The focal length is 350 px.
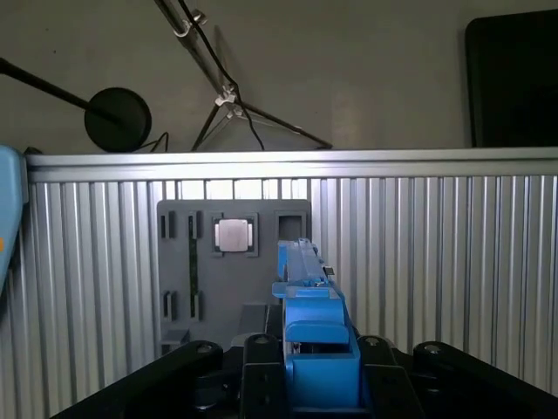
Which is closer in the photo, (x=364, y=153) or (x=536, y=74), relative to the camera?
(x=364, y=153)

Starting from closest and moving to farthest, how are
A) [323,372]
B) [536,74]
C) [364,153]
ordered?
[323,372]
[364,153]
[536,74]

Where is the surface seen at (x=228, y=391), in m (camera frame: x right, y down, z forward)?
(-0.015, 0.055, 0.107)

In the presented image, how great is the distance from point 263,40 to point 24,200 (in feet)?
3.489

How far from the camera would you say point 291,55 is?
1.271m

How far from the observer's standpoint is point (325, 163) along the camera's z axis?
474mm

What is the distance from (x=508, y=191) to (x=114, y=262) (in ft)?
1.831

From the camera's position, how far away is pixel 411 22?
1.271 m

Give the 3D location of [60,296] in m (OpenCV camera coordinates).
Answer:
(-0.308, 0.116, 0.483)

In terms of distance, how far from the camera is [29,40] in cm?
126.5

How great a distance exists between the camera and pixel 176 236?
18.32 inches

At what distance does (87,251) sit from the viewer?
47.9cm

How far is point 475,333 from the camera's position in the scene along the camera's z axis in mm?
482

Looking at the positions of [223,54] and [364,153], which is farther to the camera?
[223,54]

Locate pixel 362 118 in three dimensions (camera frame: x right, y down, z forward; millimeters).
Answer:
(313, -358, 1284)

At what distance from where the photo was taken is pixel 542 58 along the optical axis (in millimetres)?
1202

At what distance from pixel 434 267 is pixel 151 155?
0.419 metres

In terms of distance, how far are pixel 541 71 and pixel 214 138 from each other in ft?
3.862

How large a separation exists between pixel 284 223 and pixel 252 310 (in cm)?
12.3

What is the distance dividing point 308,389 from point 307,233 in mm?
372

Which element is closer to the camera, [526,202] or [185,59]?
[526,202]

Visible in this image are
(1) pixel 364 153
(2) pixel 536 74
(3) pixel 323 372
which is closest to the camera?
(3) pixel 323 372

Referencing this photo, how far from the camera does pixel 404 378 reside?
91 mm
